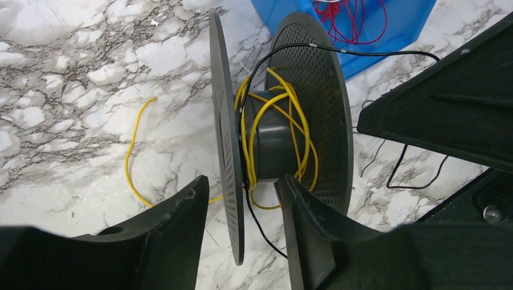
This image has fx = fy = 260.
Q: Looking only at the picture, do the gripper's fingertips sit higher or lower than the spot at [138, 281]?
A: Higher
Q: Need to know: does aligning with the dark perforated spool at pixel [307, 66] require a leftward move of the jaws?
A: No
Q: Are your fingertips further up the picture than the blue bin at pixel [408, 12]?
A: No
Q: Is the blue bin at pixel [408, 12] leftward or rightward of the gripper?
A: Right
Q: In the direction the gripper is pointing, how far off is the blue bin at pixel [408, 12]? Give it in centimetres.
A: 22.6 centimetres
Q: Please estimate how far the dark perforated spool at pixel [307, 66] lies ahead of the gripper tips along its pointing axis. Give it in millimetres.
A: 75 millimetres
